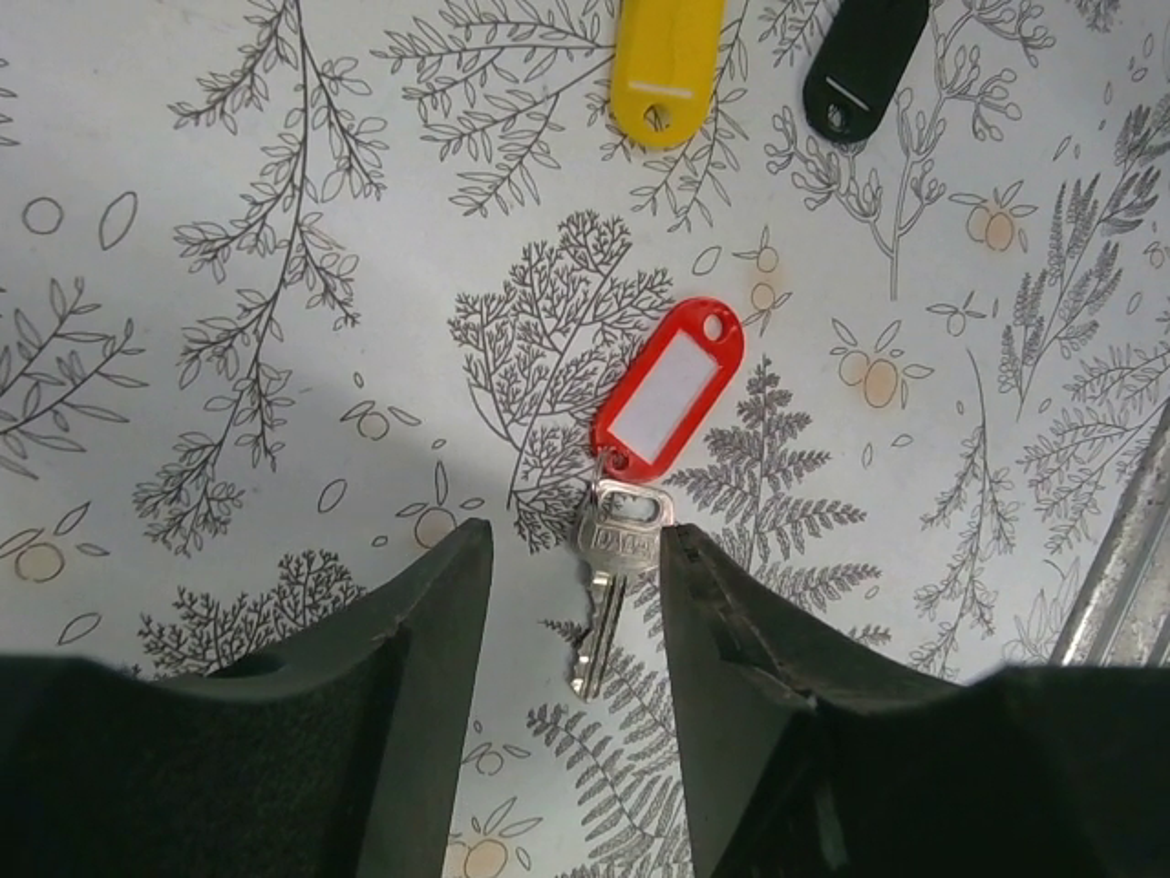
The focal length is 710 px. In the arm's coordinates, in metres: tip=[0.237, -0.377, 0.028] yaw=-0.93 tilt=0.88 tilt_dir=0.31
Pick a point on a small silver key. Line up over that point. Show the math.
Small silver key: pixel (607, 582)
Spot straight below the gripper: (550, 526)
Error right in the picture ~ 0.014 m
Error up in the picture ~ -0.014 m
Picture right, in the arm's axes = (cos(yaw), sin(yaw)) = (cos(-0.93), sin(-0.93)) = (0.598, -0.802)
Picture up, in the arm's axes = (-sin(yaw), cos(yaw)) = (0.802, 0.598)
Move = error right * picture right + error up * picture up = 0.014 * (0.598, -0.802) + (-0.014) * (0.802, 0.598) = (-0.003, -0.020) m
Target = tip + move = (0.237, -0.377) + (-0.003, -0.020) = (0.234, -0.397) m
Distance to move = sqrt((-0.003)**2 + (-0.020)**2) = 0.02022 m
Lined up already (within 0.02 m)? 0.02022 >= 0.02, so no
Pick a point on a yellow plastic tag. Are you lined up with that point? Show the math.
Yellow plastic tag: pixel (668, 63)
Spot straight below the gripper: (550, 526)
Error right in the picture ~ 0.024 m
Error up in the picture ~ 0.102 m
Picture right, in the arm's axes = (cos(yaw), sin(yaw)) = (cos(-0.93), sin(-0.93)) = (0.598, -0.802)
Picture up, in the arm's axes = (-sin(yaw), cos(yaw)) = (0.802, 0.598)
Move = error right * picture right + error up * picture up = 0.024 * (0.598, -0.802) + 0.102 * (0.802, 0.598) = (0.096, 0.042) m
Target = tip + move = (0.237, -0.377) + (0.096, 0.042) = (0.333, -0.335) m
Distance to move = sqrt(0.096**2 + 0.042**2) = 0.105 m
Lined up (within 0.02 m)? 0.105 >= 0.02, so no
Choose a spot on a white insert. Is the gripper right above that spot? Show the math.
White insert: pixel (668, 388)
Spot straight below the gripper: (550, 526)
Error right in the picture ~ 0.028 m
Error up in the picture ~ 0.031 m
Picture right, in the arm's axes = (cos(yaw), sin(yaw)) = (cos(-0.93), sin(-0.93)) = (0.598, -0.802)
Picture up, in the arm's axes = (-sin(yaw), cos(yaw)) = (0.802, 0.598)
Move = error right * picture right + error up * picture up = 0.028 * (0.598, -0.802) + 0.031 * (0.802, 0.598) = (0.042, -0.004) m
Target = tip + move = (0.237, -0.377) + (0.042, -0.004) = (0.279, -0.381) m
Distance to move = sqrt(0.042**2 + (-0.004)**2) = 0.042 m
Lined up (within 0.02 m)? 0.042 >= 0.02, so no
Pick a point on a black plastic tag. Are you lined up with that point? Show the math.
Black plastic tag: pixel (863, 63)
Spot straight below the gripper: (550, 526)
Error right in the picture ~ 0.077 m
Error up in the picture ~ 0.112 m
Picture right, in the arm's axes = (cos(yaw), sin(yaw)) = (cos(-0.93), sin(-0.93)) = (0.598, -0.802)
Picture up, in the arm's axes = (-sin(yaw), cos(yaw)) = (0.802, 0.598)
Move = error right * picture right + error up * picture up = 0.077 * (0.598, -0.802) + 0.112 * (0.802, 0.598) = (0.136, 0.005) m
Target = tip + move = (0.237, -0.377) + (0.136, 0.005) = (0.373, -0.372) m
Distance to move = sqrt(0.136**2 + 0.005**2) = 0.136 m
Lined up (within 0.02 m)? 0.136 >= 0.02, so no
